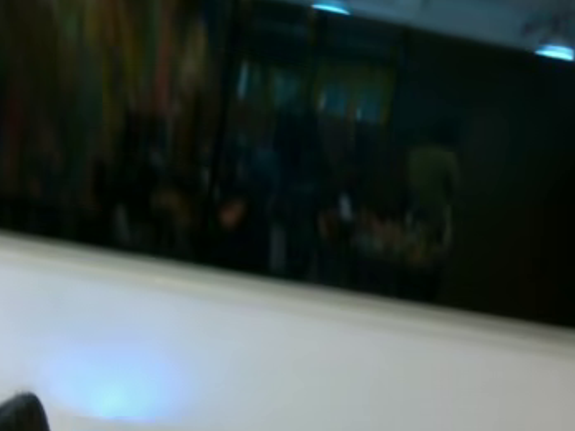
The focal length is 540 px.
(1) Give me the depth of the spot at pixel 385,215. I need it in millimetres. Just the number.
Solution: 949
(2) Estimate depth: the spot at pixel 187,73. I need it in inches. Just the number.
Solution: 36
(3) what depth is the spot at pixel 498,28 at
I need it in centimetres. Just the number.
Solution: 90
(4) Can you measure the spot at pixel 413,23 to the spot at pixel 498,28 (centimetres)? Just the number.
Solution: 14
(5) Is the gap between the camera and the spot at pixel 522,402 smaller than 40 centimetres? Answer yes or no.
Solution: no
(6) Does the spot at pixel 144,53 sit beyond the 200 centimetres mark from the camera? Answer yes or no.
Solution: no
